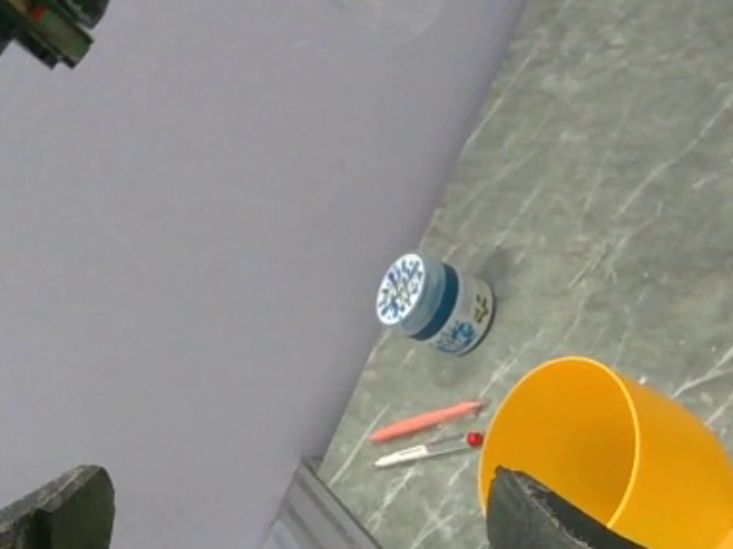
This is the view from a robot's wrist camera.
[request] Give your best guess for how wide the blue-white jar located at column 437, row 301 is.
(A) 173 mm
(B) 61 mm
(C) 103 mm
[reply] (B) 61 mm
